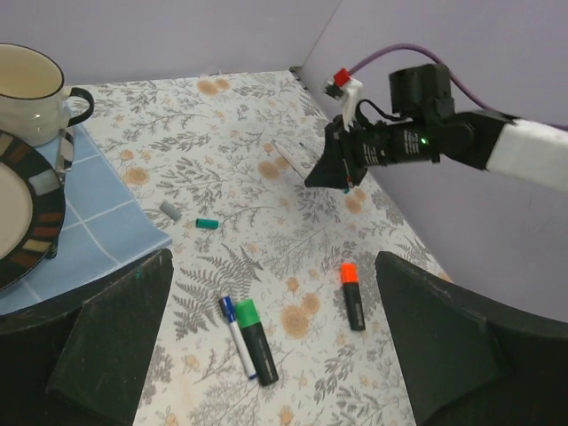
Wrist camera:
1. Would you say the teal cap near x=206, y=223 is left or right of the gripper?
left
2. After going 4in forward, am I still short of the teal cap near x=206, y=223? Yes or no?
Yes
